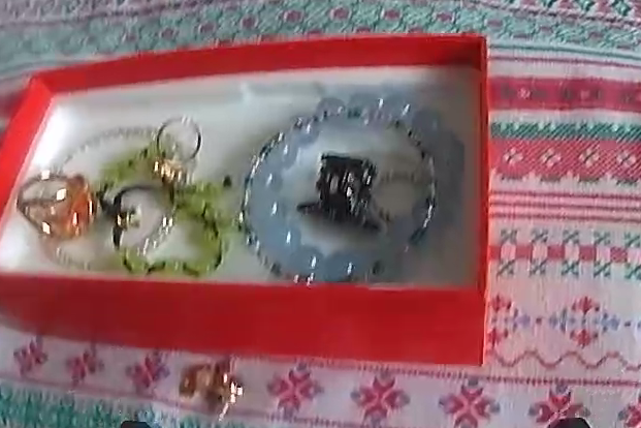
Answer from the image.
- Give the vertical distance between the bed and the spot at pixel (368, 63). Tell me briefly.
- It's 43 mm up.
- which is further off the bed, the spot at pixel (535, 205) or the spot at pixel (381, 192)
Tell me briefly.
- The spot at pixel (381, 192) is higher.
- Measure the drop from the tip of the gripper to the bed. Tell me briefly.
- The tips are 66 mm up.
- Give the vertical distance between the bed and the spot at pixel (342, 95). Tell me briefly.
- Its height is 36 mm.
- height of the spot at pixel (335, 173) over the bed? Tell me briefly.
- Its height is 47 mm.
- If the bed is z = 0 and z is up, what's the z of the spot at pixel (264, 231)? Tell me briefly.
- It's 41 mm up.
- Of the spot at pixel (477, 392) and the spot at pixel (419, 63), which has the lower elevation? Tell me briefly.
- The spot at pixel (477, 392) is lower.
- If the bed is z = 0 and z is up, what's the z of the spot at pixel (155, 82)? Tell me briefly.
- It's 43 mm up.
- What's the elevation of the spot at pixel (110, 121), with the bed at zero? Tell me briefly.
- It's 37 mm up.
